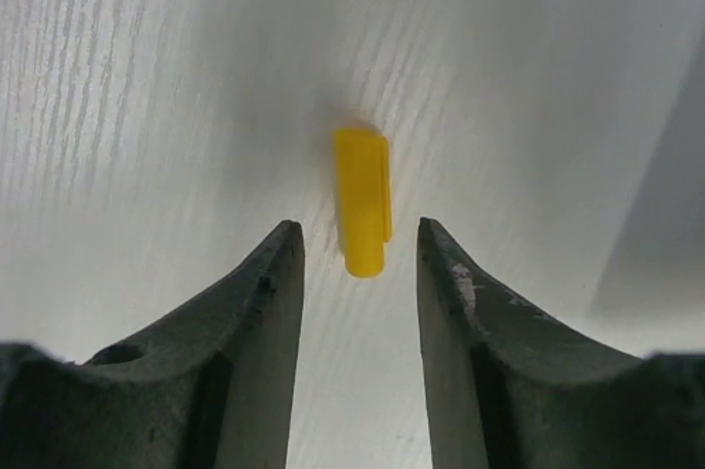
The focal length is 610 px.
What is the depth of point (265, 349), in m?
0.094
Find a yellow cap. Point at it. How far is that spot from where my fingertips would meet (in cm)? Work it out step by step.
Where the fingertips would meet: pixel (357, 235), depth ≈ 14.9 cm
Yellow cap: pixel (362, 148), depth ≈ 16.1 cm
Forward = object depth − fingertip depth = 16.1 − 14.9 = 1.2 cm
Right of the fingertips ≈ 0.1 cm
Down from the fingertips ≈ -2.1 cm
Distance = √(forward² + right² + down²) = √(1.2² + 0.1² + (-2.1)²) = 2.4 cm
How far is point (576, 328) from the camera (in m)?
0.203
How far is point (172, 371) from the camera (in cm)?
6.5
